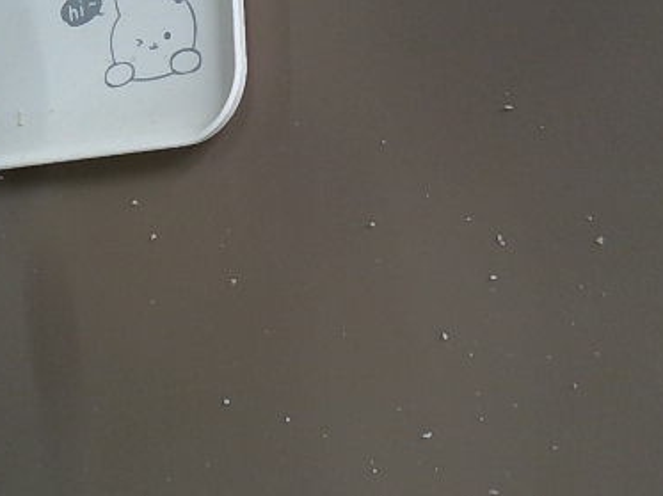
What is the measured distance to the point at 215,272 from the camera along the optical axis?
0.381 metres

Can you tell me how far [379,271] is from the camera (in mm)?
343

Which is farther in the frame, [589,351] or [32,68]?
[32,68]

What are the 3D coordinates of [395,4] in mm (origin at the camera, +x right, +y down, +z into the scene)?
(26, -101, 335)

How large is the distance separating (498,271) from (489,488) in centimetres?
8.3

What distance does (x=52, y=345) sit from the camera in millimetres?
431

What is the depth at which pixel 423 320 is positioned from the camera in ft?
1.098

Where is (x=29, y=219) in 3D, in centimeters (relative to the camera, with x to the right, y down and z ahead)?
(-16.3, -1.5, 43.7)

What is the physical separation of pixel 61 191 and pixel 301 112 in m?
0.149

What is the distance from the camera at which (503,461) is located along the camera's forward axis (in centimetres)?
32.2

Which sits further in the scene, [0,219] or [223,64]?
[0,219]

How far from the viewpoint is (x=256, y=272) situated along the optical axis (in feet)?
1.217

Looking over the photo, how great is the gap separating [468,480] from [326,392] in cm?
6.8

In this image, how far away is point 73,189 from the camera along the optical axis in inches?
16.58

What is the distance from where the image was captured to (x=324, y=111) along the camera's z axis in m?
0.352

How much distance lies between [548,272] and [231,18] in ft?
0.576

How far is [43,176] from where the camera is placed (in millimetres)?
431

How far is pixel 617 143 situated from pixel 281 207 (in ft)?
0.467

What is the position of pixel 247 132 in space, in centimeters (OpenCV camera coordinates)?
(-3.8, -5.3, 37.0)

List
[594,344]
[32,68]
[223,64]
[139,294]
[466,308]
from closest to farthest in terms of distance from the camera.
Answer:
[594,344]
[466,308]
[223,64]
[139,294]
[32,68]

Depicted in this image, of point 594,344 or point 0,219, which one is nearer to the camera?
point 594,344

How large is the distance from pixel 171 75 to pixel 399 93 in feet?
0.388

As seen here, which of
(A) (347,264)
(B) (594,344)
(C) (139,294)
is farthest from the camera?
(C) (139,294)
